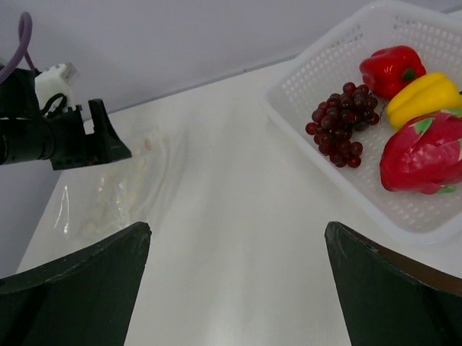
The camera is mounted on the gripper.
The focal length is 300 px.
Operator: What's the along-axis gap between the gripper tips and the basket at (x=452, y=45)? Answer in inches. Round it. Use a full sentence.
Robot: To be level with the basket, the gripper must still advance 13 inches.
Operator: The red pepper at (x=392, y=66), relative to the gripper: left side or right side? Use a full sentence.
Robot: To line up with the red pepper at (x=392, y=66), the gripper must shift right.
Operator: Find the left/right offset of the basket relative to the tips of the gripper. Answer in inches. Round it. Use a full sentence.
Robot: The lateral shift required before the jaws line up with the basket is 11 inches right.
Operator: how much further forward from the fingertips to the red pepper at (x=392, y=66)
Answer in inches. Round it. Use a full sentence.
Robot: The fingertips would draw level with the red pepper at (x=392, y=66) after a forward move of 13 inches.
